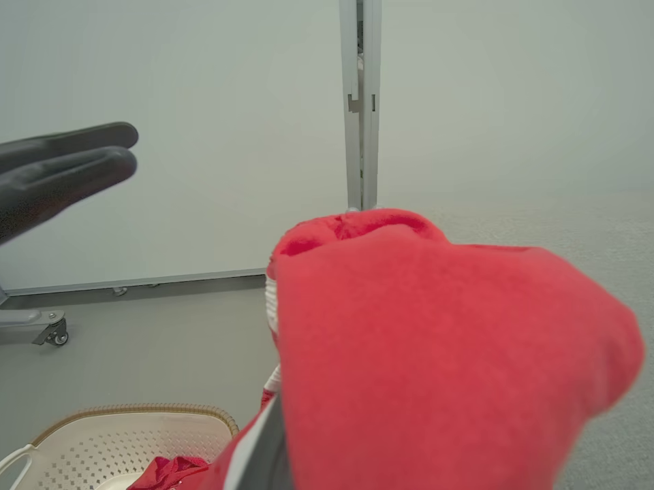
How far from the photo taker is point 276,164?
78.2 centimetres

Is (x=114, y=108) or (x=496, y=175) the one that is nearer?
(x=114, y=108)

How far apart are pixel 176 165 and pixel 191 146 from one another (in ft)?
0.185

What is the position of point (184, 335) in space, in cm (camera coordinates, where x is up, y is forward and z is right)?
(-22.0, 82.2, -34.5)

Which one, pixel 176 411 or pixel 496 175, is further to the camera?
pixel 496 175

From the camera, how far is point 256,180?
0.797 m

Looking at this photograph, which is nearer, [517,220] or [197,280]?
[517,220]

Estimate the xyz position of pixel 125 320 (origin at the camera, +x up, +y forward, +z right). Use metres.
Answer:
(-0.198, 0.890, -0.525)

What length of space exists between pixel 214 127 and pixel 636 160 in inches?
41.23

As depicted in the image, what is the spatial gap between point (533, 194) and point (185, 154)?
2.822 ft

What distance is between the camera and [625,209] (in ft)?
1.474

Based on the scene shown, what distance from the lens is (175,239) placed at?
0.860 meters

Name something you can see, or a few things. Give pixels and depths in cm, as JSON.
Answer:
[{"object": "metal post", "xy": [358, 102], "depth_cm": 72.6}]

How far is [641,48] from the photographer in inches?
26.67

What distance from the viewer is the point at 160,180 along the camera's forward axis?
0.786 metres

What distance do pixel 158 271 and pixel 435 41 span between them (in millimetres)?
863

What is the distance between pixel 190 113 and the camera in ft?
2.364

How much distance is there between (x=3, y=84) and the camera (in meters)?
0.671
